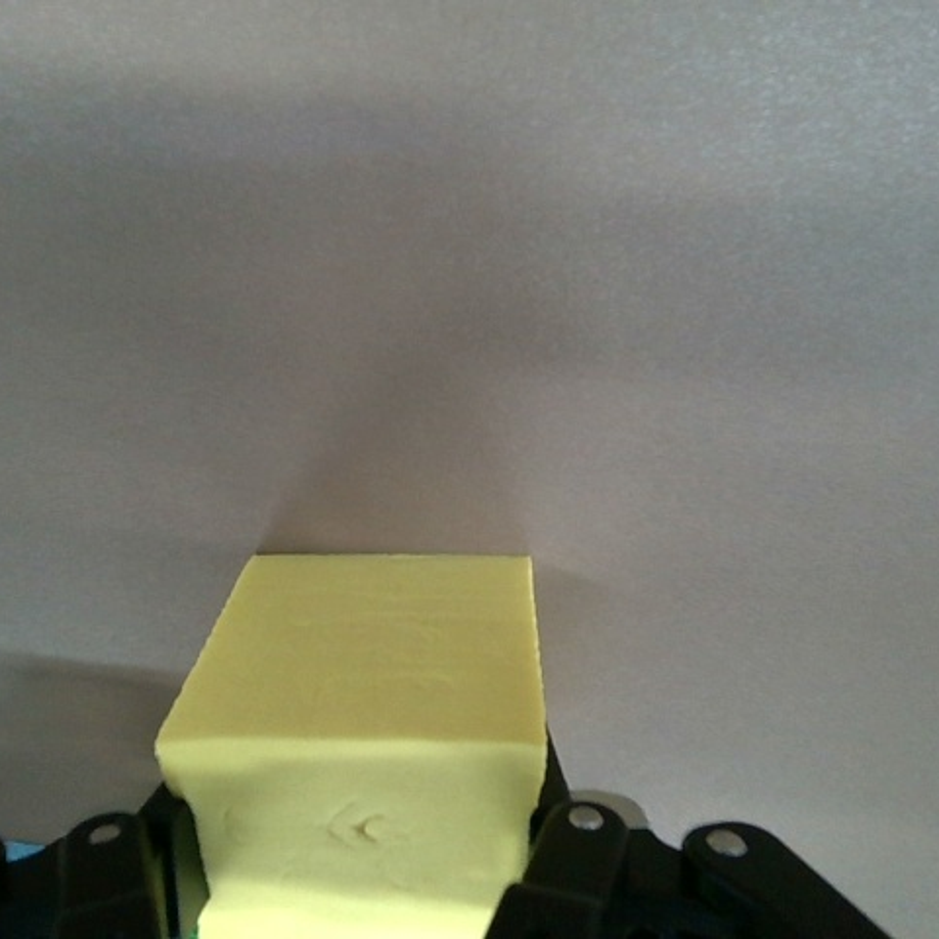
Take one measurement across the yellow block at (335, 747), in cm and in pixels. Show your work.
Real span ≈ 6.0 cm
Opposite edges: (157, 747), (544, 747)
Apparent span = 544 − 157 = 387 px
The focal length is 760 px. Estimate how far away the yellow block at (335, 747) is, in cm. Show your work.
Distance = focal length × real span / apparent span = 760 × 6.0 / 387 = 11.8 cm
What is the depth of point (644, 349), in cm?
14.5
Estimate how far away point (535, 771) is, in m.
0.116
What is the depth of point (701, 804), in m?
0.193
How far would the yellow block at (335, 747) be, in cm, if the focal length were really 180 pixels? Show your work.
Distance = focal length × real span / apparent span = 180 × 6.0 / 387 = 2.8 cm
